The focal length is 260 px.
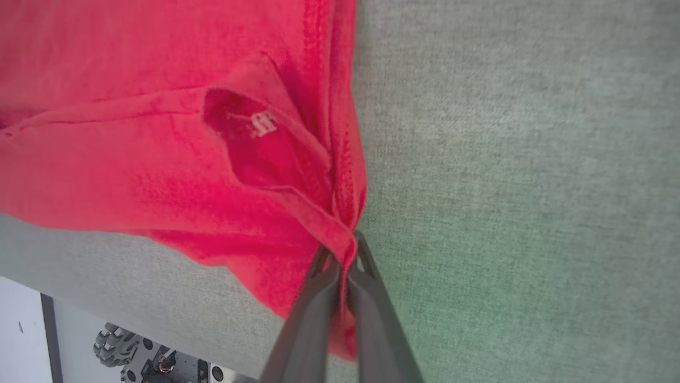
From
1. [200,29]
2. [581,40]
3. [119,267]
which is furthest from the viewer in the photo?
[119,267]

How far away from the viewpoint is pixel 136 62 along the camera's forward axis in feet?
0.397

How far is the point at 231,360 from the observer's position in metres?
0.149

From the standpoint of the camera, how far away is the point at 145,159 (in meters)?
0.126

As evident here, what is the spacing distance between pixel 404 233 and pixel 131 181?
13.8 centimetres

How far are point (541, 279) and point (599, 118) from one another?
56mm

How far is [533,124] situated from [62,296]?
31.9 centimetres

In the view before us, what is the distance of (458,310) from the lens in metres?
0.100

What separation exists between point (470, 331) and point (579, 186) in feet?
0.210

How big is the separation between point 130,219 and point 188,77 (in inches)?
3.26

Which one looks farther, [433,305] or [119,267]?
[119,267]

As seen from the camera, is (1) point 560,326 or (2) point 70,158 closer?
(1) point 560,326

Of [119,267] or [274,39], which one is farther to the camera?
[119,267]

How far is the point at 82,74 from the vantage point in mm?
132

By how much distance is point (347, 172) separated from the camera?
0.310ft

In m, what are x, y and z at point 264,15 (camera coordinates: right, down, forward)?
(-0.029, -0.067, 0.098)

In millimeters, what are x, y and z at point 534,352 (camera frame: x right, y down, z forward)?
(72, 60, 94)

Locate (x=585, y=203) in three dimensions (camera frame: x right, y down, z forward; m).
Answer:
(0.080, 0.004, 0.083)

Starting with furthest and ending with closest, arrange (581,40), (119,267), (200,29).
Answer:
(119,267) > (200,29) > (581,40)

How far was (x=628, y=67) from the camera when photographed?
0.248ft

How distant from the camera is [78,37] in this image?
12.8 cm

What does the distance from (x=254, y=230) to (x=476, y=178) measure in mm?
91

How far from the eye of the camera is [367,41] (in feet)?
0.308
